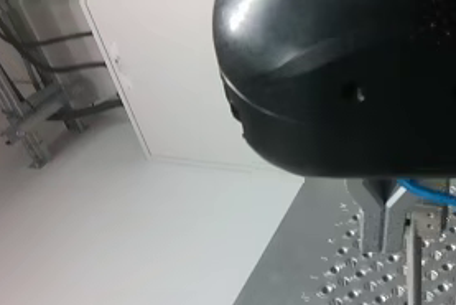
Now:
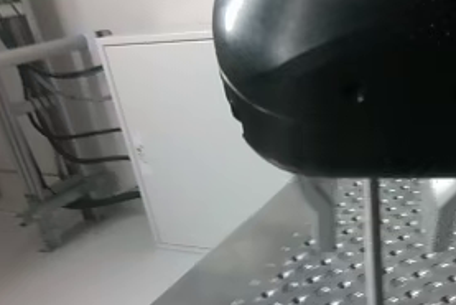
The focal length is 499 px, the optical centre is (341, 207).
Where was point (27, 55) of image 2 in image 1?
out of view
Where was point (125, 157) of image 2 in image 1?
[101, 64]
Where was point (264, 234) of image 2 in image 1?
[302, 240]
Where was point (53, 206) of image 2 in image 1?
[35, 122]
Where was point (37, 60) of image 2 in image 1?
out of view
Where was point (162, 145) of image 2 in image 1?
[141, 57]
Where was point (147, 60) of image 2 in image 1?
out of view
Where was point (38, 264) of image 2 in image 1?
[30, 180]
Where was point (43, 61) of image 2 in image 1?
out of view
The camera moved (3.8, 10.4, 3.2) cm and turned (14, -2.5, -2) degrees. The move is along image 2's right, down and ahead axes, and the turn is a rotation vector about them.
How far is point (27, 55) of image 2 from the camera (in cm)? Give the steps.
Match in image 1: out of view, so can't triangulate
Estimated depth ≈ 161.5 cm
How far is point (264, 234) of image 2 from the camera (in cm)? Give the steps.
Match in image 1: (302, 240)
Lens distortion: small
Corrected for the turn = (302, 240) rotated by (-14, 2.5, 2) degrees = (319, 366)
Parallax in y = 366 - 234 = 132 px
Pixels from centre = 366 - 207 = 159 px
Depth = (focal length × move down - pixels from centre × move ahead) / parallax = (499 × 10.4 - 159 × 3.2) / 132 = (5189.6 - 508.8) / 132 = 4680.8 / 132 = 35.5 cm
